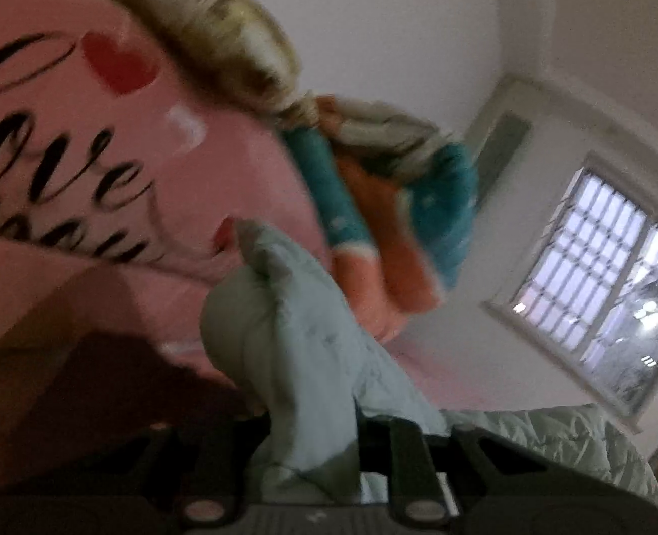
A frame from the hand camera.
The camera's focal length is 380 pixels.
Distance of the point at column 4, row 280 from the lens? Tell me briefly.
Close to 0.21 meters.
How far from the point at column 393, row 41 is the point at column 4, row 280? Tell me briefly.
About 1.51 meters apart.
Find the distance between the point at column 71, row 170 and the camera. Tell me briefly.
It's roughly 0.23 meters from the lens.
